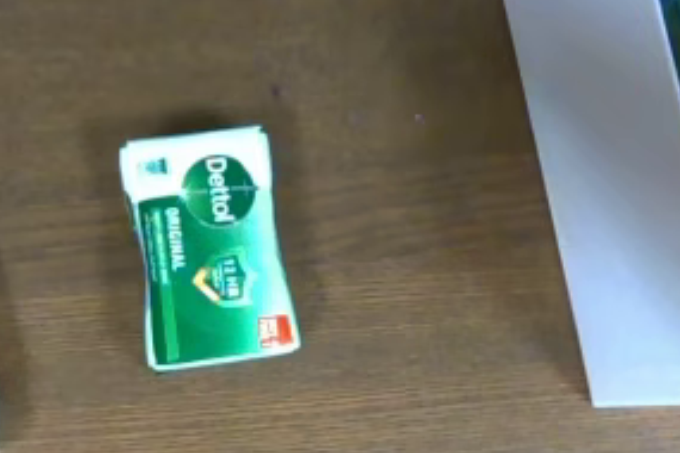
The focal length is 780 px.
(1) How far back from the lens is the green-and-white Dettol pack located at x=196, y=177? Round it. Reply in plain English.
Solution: Approximately 11 inches.
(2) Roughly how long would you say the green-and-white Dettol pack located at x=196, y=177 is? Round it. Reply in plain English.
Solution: Looks like 3 inches.
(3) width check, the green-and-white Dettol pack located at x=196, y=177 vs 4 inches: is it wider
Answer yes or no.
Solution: no
